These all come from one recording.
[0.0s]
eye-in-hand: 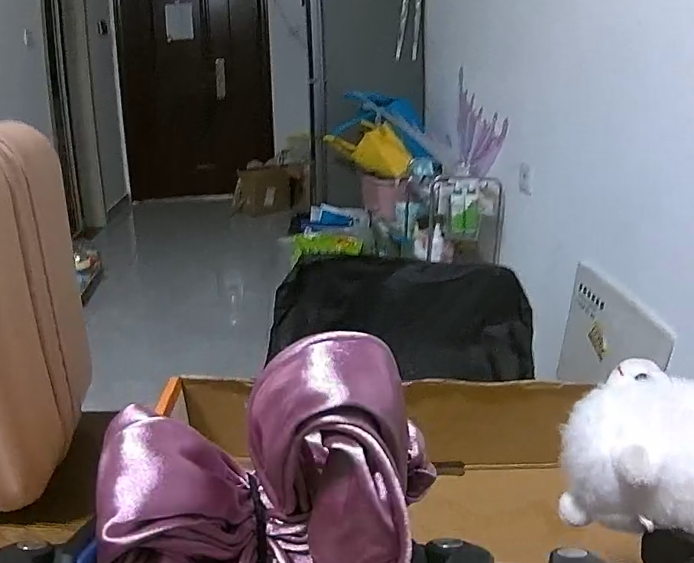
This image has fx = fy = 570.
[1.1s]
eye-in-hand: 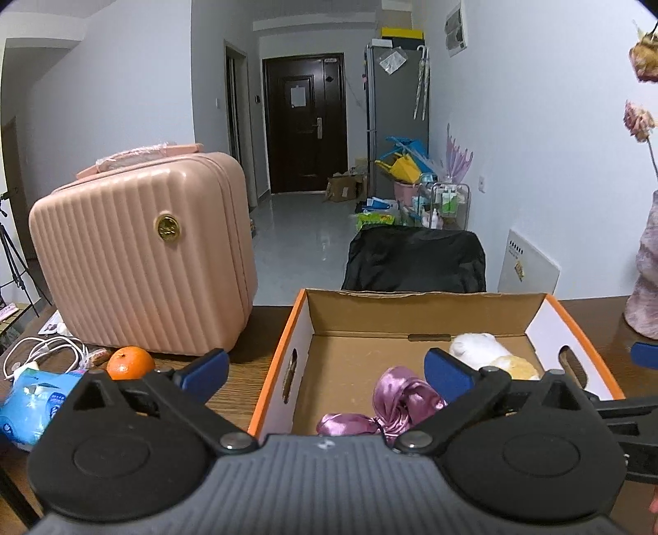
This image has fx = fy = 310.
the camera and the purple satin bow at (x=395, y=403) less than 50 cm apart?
Yes.
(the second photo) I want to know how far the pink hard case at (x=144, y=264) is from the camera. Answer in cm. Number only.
28.2
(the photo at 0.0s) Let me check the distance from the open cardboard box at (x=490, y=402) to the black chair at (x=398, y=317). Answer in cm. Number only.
73.8
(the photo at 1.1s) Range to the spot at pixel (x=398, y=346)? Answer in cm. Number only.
36.9
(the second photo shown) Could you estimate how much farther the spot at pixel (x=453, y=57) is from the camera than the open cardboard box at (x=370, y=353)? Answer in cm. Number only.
123.0
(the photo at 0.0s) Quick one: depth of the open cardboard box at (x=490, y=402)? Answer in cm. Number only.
35.2
